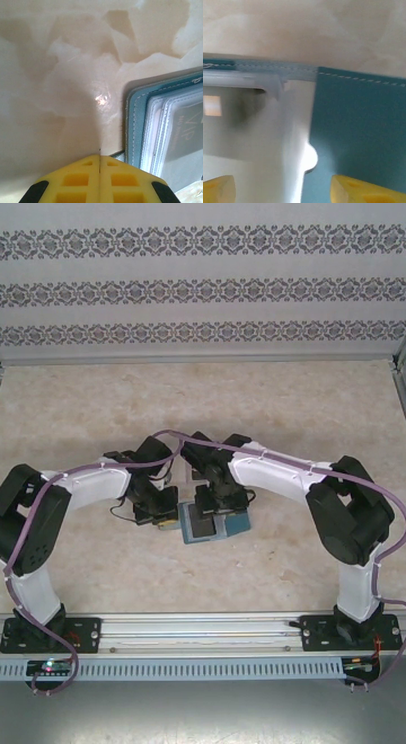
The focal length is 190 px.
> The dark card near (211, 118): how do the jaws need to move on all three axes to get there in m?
Left 0.041 m, up 0.023 m, forward 0.027 m.
